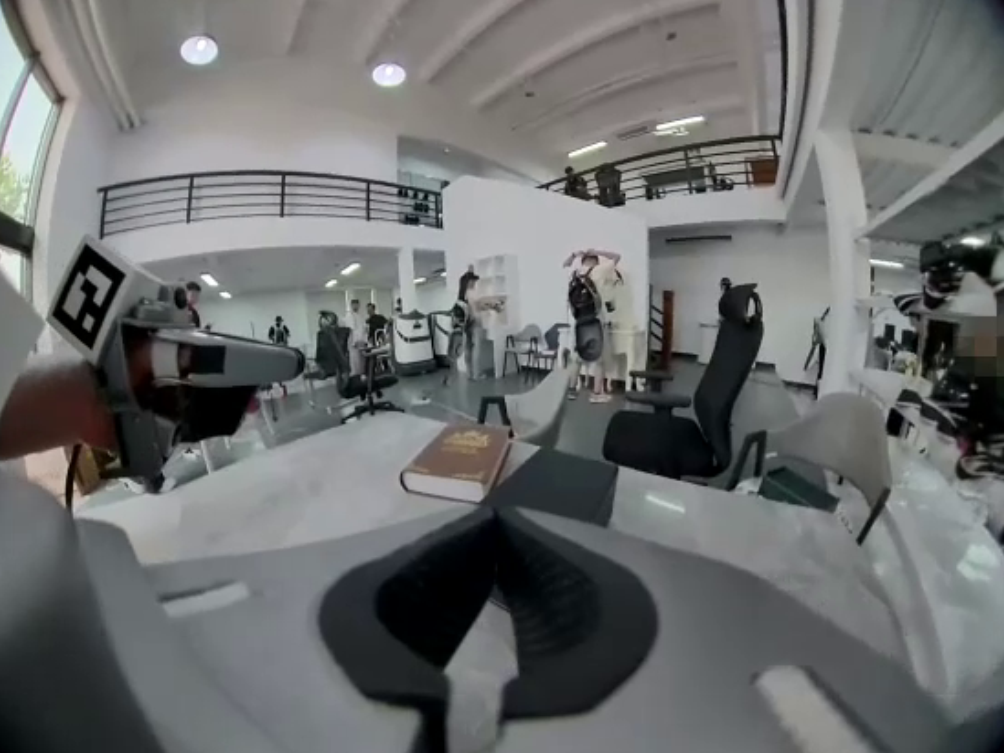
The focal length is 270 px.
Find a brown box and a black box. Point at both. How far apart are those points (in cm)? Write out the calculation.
Brown box: pixel (458, 461), depth: about 48.8 cm
Black box: pixel (560, 487), depth: about 34.5 cm
Offset across the image: about 15.6 cm
Depth offset = 48.8 - 34.5 = 14.3 cm
Total distance = sqrt(offset across the image^2 + depth offset^2) = sqrt(15.6^2 + 14.3^2) = 21.2 cm
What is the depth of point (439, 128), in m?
4.752
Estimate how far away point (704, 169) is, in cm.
331.1
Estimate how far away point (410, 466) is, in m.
0.474
